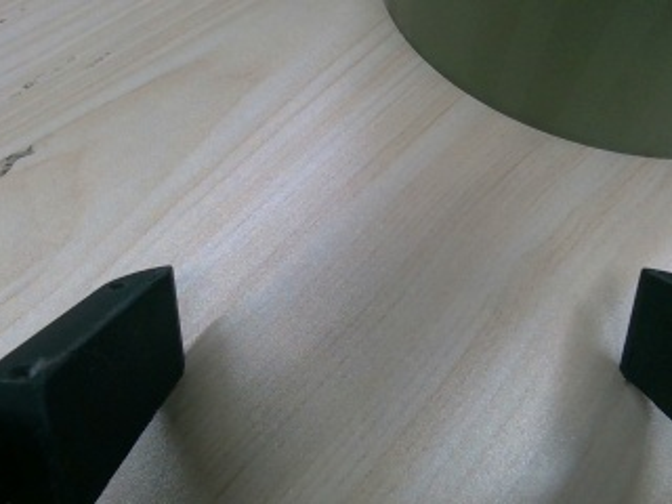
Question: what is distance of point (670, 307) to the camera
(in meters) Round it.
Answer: Roughly 0.07 m.

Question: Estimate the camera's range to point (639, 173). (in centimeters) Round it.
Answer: Roughly 12 cm.

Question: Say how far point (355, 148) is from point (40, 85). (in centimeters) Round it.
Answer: Roughly 10 cm.

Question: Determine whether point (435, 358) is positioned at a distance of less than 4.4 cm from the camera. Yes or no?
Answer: No.

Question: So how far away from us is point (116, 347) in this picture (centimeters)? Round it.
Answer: Roughly 7 cm.

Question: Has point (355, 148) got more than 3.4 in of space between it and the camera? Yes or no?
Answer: Yes.

